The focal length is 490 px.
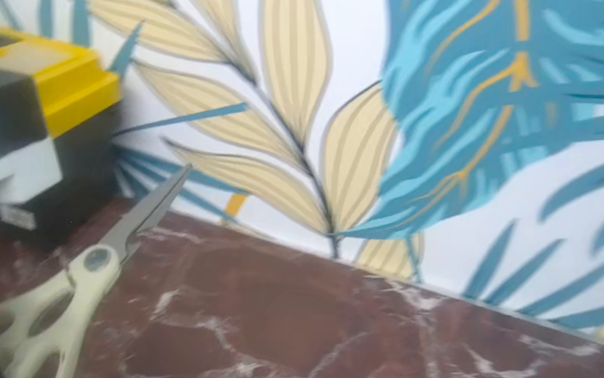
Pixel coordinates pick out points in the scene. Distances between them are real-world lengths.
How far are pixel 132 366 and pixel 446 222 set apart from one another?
15.59 inches

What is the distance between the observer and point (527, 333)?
57.5 centimetres

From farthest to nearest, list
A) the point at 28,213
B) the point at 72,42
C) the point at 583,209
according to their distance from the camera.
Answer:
the point at 72,42 > the point at 583,209 > the point at 28,213

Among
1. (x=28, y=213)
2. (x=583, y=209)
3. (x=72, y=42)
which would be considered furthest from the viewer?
(x=72, y=42)

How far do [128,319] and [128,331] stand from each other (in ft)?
0.060

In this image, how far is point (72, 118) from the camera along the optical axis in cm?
52.0

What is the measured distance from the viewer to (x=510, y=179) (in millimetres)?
585

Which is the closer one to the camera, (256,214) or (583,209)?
(583,209)

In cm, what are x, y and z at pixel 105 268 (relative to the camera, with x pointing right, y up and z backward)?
(-11.1, -4.2, -26.4)

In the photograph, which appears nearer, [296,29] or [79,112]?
[79,112]

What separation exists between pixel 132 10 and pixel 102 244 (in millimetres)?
415

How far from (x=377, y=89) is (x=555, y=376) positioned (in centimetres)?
34.4

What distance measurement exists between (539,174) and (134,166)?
0.507m

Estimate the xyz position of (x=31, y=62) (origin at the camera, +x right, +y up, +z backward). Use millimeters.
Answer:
(-289, 122, -525)

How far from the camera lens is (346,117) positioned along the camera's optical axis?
0.602 metres

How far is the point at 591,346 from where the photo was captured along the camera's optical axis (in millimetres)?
575

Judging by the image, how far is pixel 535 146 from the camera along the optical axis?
56.8cm

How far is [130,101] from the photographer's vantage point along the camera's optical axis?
0.655 meters

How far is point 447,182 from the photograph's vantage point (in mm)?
603

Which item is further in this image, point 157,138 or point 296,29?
point 157,138

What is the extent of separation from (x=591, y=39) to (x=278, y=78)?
0.309 m

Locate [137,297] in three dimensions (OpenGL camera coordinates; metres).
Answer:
(-0.181, -0.110, -0.511)

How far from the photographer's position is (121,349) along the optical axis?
0.446 metres
